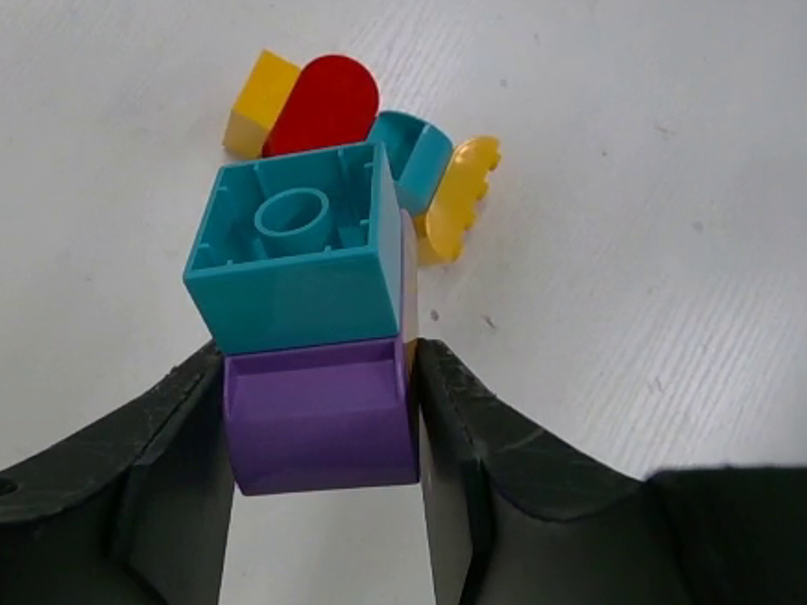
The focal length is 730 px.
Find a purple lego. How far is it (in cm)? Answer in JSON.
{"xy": [318, 415], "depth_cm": 11.8}
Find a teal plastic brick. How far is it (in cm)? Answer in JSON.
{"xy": [294, 264], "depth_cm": 11.0}
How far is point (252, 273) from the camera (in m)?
0.112
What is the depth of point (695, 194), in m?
0.372
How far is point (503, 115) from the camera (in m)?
0.379
